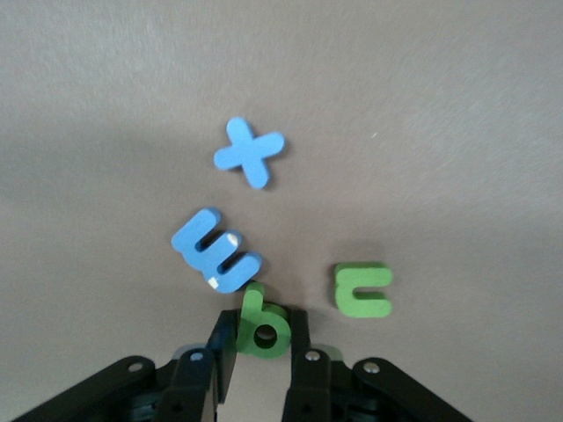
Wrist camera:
1. How far off is the spot at (477, 299) from whoever took this picture? [m]
0.154 m.
2. How far off is the spot at (486, 354) from whoever took this picture? [m]
0.159 m.
3. Where along the depth axis is the spot at (268, 76), counting from the camera? [m]
0.141 m.
4. How far from the spot at (486, 354) is the spot at (97, 192)? [m]
0.195 m.
5. How much distance separates the camera from the spot at (97, 192)? [m]
0.154 m.
6. how about the spot at (258, 69), is it farther than 0.34 m from the camera
Answer yes or no.
No.
